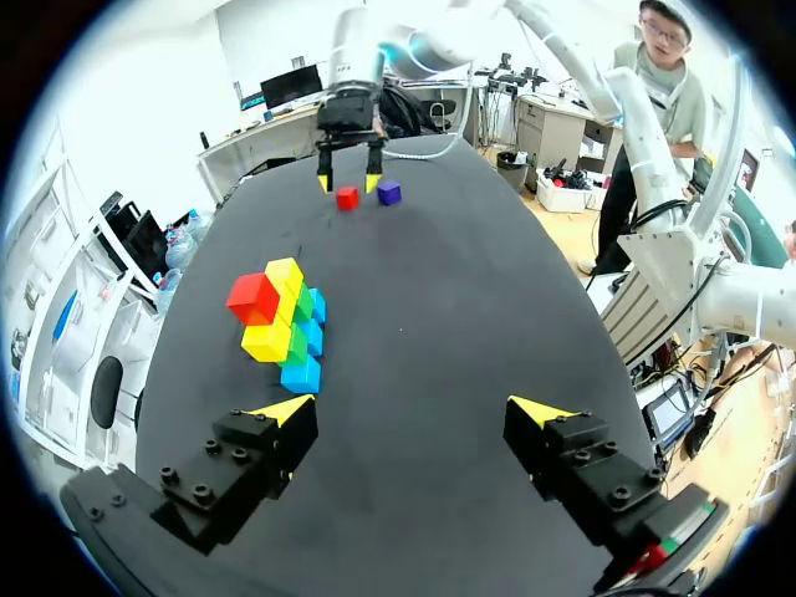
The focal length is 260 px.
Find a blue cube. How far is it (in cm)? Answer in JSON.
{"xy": [311, 328], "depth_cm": 25.6}
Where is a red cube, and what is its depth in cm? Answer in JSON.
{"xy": [253, 301], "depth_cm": 16.7}
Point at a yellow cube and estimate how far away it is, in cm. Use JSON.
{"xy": [266, 342], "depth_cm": 18.0}
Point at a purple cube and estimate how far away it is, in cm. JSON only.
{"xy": [388, 187], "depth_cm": 41.4}
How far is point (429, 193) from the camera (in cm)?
44.6
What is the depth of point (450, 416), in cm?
21.9
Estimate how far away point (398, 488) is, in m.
0.183
